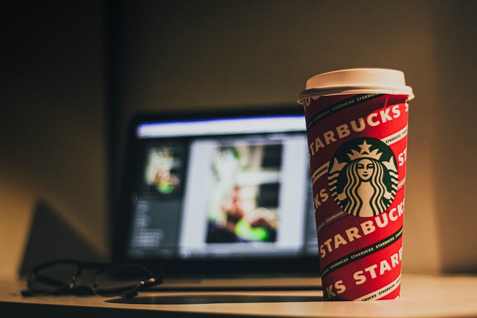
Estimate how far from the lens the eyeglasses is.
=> 55.2 cm
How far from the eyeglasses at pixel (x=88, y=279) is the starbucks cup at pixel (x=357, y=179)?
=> 27.0 cm
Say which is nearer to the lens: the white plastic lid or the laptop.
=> the white plastic lid
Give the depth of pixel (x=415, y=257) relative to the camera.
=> 67.3 cm
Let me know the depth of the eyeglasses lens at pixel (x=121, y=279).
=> 63.4 cm
